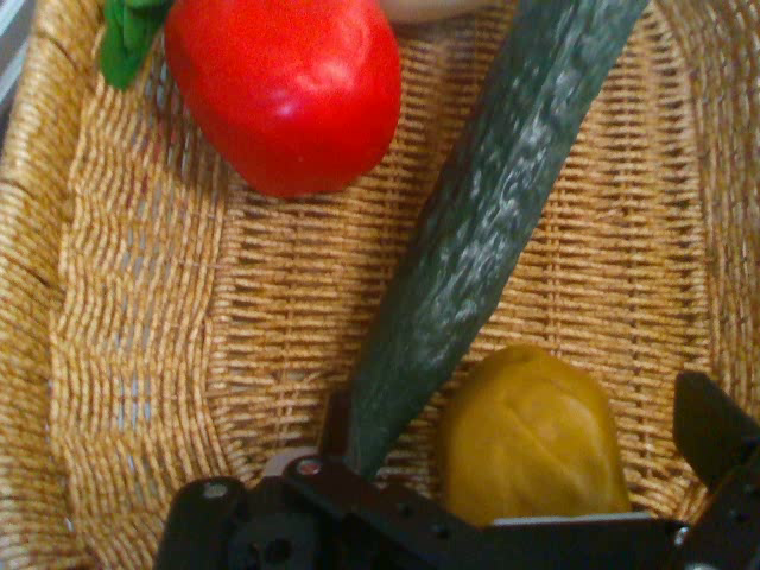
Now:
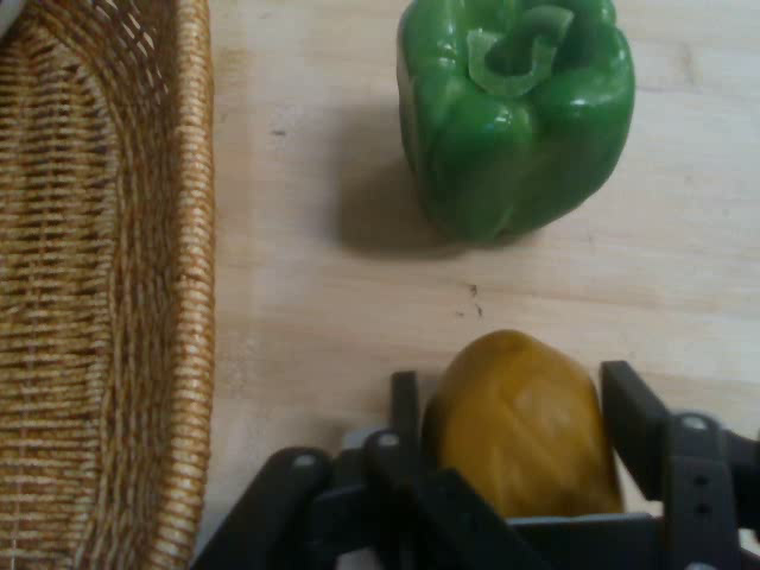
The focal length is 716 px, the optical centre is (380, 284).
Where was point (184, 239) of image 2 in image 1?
out of view
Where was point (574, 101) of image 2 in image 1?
out of view
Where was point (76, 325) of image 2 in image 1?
[672, 233]
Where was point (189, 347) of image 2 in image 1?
out of view
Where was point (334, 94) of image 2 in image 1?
out of view
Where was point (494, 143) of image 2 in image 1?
out of view
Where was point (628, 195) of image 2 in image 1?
out of view
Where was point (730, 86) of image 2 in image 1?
out of view
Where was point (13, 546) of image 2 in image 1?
[646, 423]
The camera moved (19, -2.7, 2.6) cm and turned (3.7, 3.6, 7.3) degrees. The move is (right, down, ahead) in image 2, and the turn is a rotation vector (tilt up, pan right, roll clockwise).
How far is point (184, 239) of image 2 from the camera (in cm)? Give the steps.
In image 1: out of view, so can't triangulate
Estimated depth ~ 18.4 cm
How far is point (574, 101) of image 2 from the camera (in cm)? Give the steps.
In image 1: out of view, so can't triangulate
Estimated depth ~ 20.2 cm
